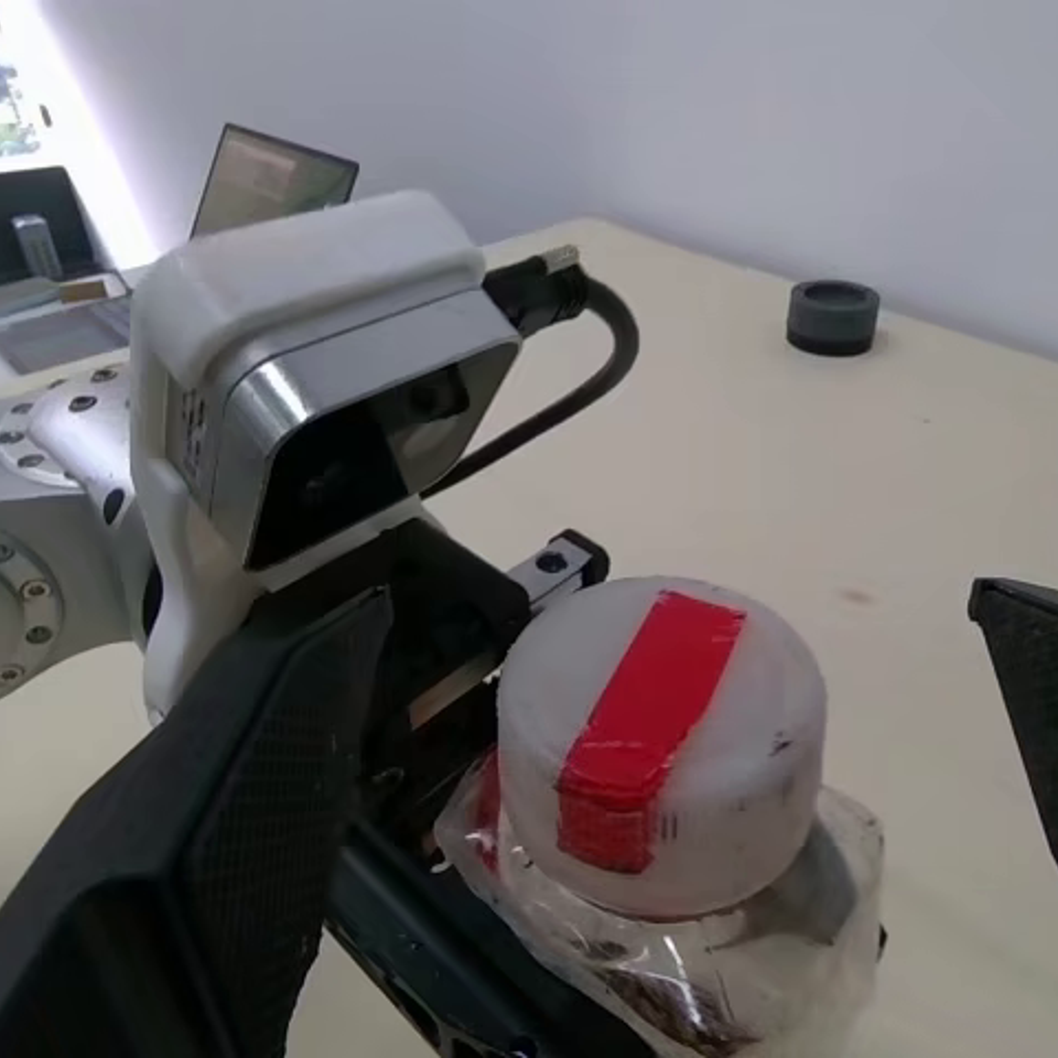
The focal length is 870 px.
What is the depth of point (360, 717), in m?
0.089
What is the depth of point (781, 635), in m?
0.106
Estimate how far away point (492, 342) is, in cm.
11.6
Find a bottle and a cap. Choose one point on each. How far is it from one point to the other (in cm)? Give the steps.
Bottle: pixel (653, 832), depth ≈ 9.1 cm
Cap: pixel (662, 704), depth ≈ 9.8 cm
Difference across the image ≈ 1.2 cm
Depth difference = 9.8 − 9.1 = 0.7 cm
Total distance = √(difference across the image² + depth difference²) = √(1.2² + 0.7²) = 1.4 cm
